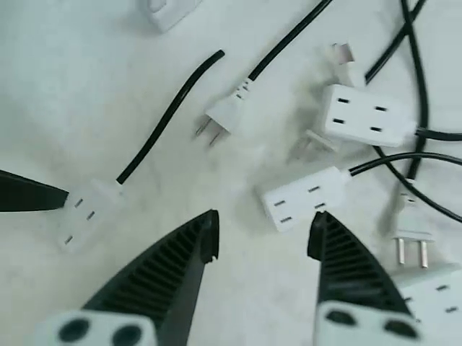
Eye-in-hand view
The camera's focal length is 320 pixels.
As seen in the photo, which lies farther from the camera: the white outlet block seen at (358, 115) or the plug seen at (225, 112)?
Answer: plug
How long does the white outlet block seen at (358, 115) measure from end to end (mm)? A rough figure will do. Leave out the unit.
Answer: 57
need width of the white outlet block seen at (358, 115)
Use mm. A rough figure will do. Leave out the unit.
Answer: 28
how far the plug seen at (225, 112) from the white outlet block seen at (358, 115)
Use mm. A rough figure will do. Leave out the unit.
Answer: 88
